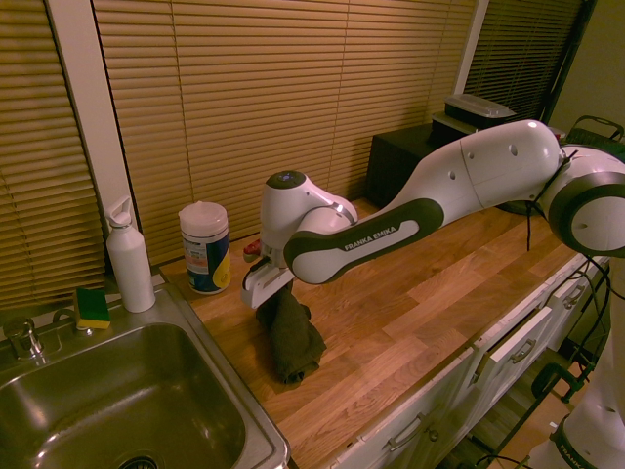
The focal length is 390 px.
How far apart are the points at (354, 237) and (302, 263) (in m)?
0.094
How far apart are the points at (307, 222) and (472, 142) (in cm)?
28.0
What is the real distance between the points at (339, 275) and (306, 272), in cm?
5.4
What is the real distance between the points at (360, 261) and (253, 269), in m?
0.225
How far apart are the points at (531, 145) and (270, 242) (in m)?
0.449
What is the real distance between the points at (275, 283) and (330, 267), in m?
0.215
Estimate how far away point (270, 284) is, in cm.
77.7
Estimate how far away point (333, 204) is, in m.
0.684
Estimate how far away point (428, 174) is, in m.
0.560
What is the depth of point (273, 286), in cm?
79.4
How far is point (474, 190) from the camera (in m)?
0.552
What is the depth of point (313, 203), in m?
0.682
